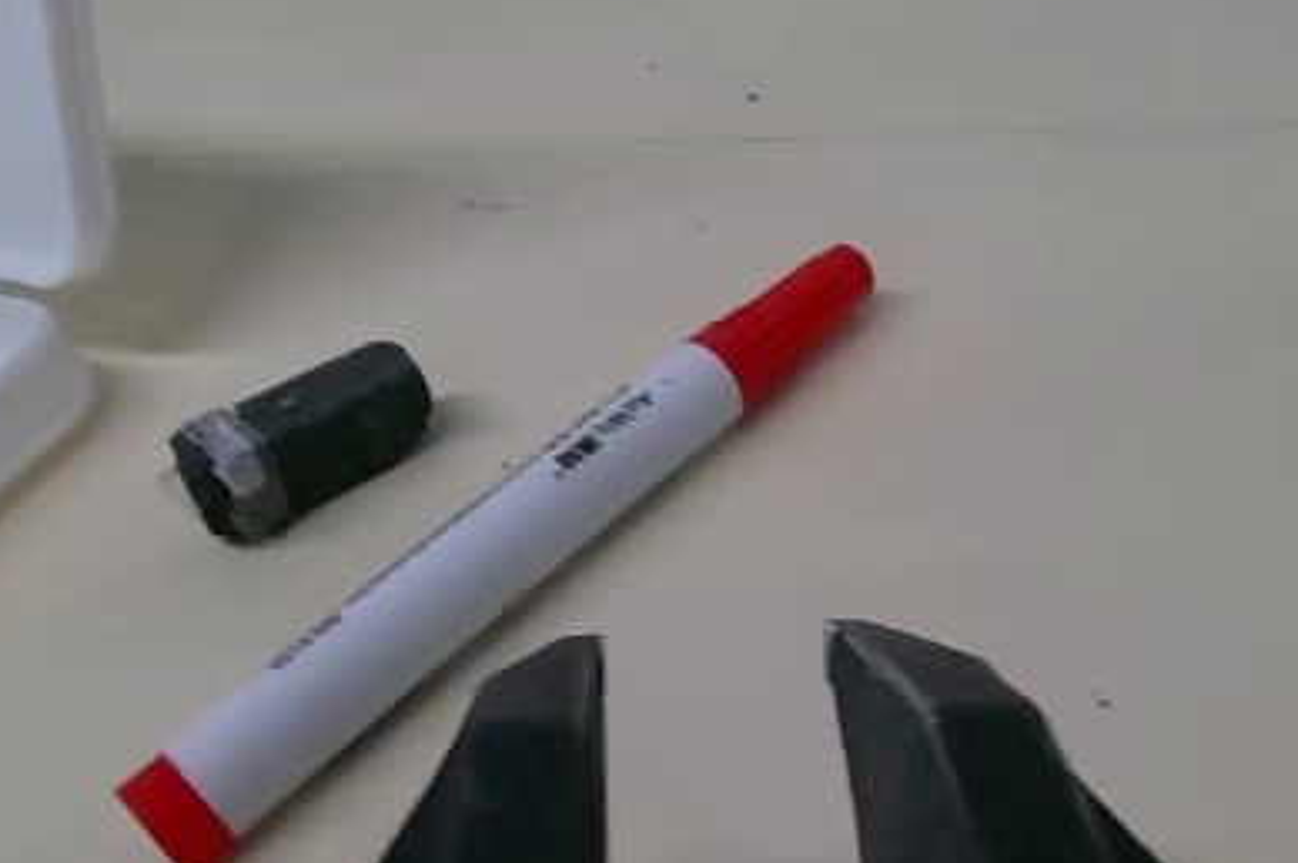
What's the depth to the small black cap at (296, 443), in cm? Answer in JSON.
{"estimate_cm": 19.8}
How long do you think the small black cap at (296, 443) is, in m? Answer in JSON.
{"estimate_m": 0.041}
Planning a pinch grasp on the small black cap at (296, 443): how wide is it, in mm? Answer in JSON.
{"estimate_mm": 19}
